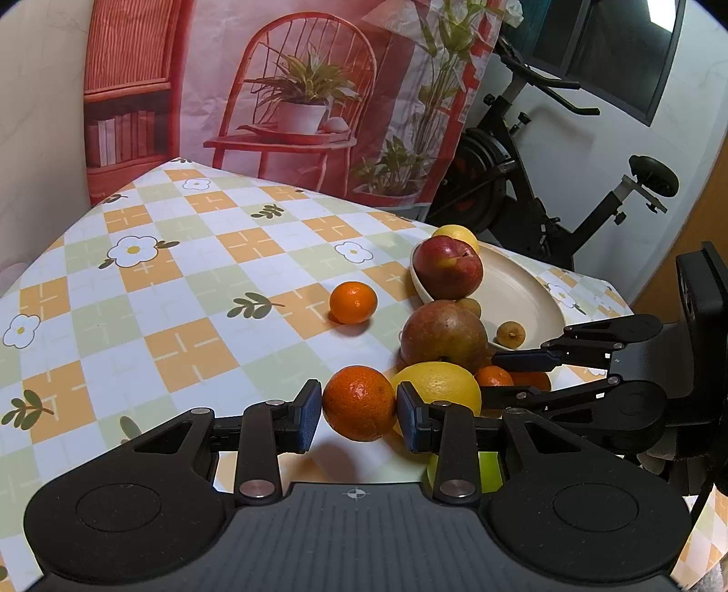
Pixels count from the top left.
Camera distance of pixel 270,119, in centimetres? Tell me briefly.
The picture puts pixel 270,119 at a depth of 72.8 cm.
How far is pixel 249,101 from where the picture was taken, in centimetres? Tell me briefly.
Pixel 249,101 is at a depth of 65.9 cm.
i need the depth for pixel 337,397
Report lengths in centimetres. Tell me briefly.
Pixel 337,397 is at a depth of 15.0 cm.
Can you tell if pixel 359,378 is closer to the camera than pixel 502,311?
Yes.
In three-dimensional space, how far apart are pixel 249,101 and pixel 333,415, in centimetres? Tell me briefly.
Pixel 249,101 and pixel 333,415 sit about 77.5 cm from each other.
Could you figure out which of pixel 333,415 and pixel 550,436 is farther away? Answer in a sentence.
Between pixel 333,415 and pixel 550,436, the more distant from the lens is pixel 333,415.
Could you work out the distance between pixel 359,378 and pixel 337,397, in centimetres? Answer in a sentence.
The segment joining pixel 359,378 and pixel 337,397 has a length of 1.3 cm.
